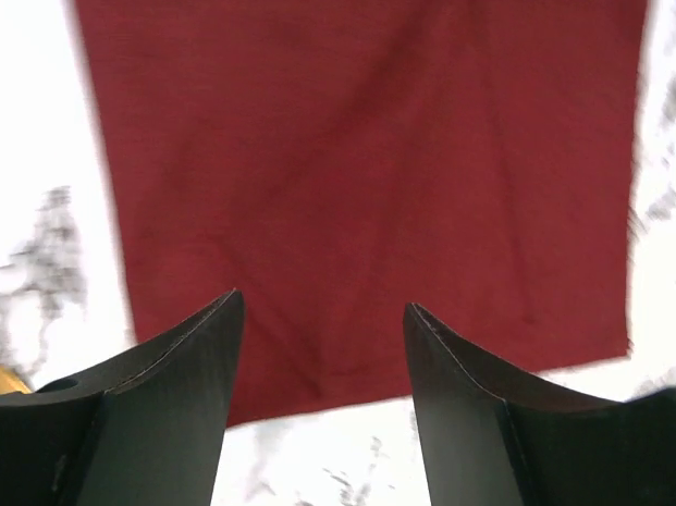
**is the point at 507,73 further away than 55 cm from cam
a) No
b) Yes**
a) No

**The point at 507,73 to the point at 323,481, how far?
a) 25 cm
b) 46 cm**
a) 25 cm

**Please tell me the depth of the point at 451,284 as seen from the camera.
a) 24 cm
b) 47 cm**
a) 24 cm

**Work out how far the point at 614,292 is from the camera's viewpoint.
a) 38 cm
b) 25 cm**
b) 25 cm

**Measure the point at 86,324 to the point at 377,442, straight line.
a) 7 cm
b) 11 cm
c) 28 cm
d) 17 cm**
d) 17 cm

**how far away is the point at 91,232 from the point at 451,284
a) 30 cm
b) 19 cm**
b) 19 cm

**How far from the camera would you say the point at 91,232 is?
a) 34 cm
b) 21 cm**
b) 21 cm

